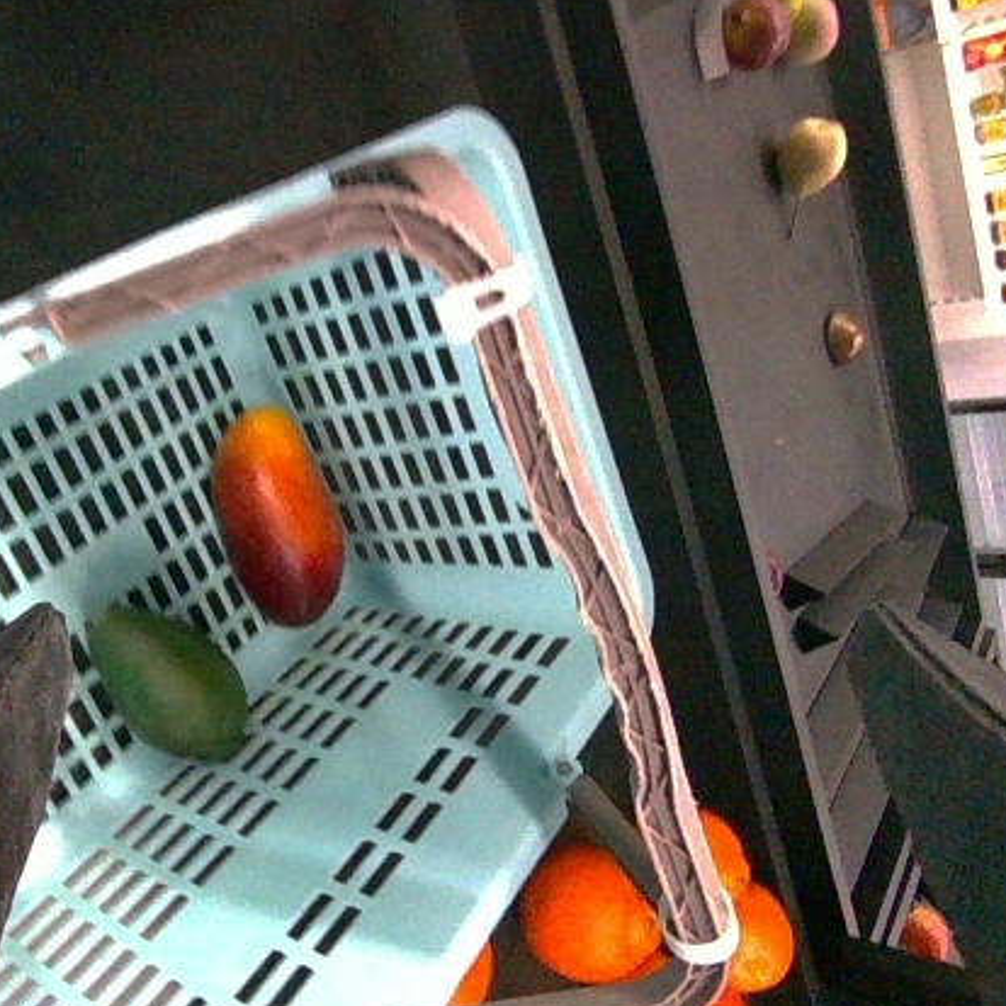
<question>Looking at the avocado, how wide is it?</question>
<answer>54 mm</answer>
<question>Width of the mango please.</question>
<answer>60 mm</answer>
<question>longest dimension the avocado</question>
<answer>94 mm</answer>
